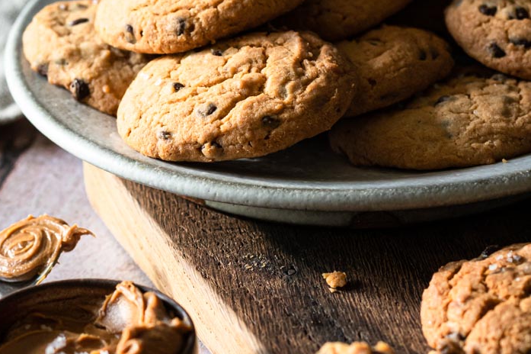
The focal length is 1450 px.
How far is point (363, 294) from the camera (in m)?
0.49
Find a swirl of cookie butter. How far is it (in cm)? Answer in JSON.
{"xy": [26, 247], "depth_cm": 52.3}
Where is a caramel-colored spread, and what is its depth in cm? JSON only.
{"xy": [91, 343], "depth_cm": 44.8}
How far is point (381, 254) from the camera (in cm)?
51.0
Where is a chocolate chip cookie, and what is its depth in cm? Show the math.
Location: (237, 98)
Edge pixels: (118, 123), (350, 74)
Apparent size = √((350 - 118)² + (123 - 74)²) = 237 px
True size ≈ 8.1 cm
Depth = focal length × true size / apparent size = 1450 × 8.1 / 237 = 49.6 cm
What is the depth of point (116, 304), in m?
0.46
